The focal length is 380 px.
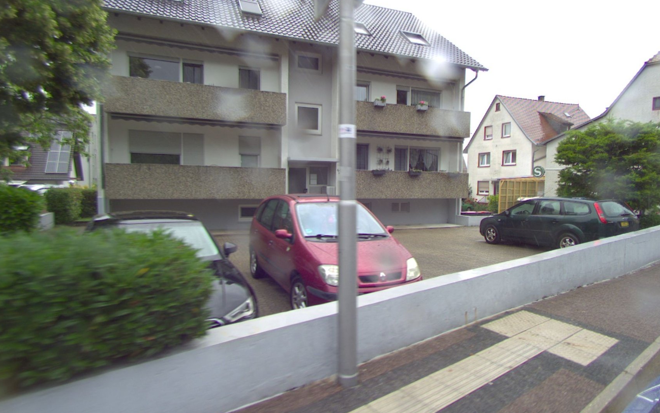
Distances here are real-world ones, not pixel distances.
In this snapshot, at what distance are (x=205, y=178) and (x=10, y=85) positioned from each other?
576 centimetres

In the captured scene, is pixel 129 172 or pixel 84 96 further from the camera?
pixel 129 172

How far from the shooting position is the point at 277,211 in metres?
6.30

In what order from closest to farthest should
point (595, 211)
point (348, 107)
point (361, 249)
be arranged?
point (348, 107) → point (361, 249) → point (595, 211)

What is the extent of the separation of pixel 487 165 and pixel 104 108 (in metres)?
35.4

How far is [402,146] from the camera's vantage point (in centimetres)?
1837

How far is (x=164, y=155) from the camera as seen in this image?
49.1 ft

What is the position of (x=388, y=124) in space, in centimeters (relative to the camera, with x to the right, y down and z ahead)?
(249, -334, 1626)

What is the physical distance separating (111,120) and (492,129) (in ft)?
112

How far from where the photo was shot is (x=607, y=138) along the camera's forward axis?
10670 mm

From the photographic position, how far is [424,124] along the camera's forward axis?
16.9m

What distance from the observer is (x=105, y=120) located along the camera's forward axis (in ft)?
44.5

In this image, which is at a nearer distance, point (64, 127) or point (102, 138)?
point (102, 138)

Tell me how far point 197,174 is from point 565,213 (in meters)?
11.5

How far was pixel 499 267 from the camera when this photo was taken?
27.6 ft

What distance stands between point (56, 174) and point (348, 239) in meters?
49.2

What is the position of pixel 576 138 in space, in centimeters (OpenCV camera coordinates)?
(755, -200, 1156)

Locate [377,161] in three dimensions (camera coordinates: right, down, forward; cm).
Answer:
(222, -201, 1791)

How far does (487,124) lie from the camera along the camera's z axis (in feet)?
128

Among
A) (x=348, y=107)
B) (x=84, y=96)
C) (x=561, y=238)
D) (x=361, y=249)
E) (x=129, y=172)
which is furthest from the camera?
(x=129, y=172)

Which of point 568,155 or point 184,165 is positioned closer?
point 568,155

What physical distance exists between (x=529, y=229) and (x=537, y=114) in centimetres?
2916

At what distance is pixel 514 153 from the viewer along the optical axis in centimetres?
3770
